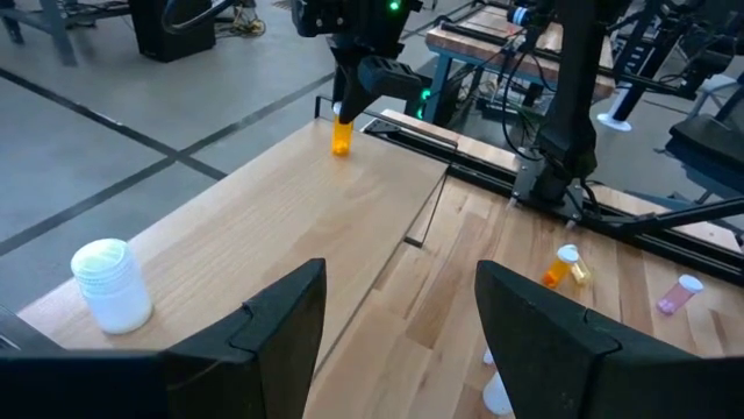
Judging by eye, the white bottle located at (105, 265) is 22.1cm from the camera.
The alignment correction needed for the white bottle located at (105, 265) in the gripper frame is 17.0cm to the left and 5.0cm down.
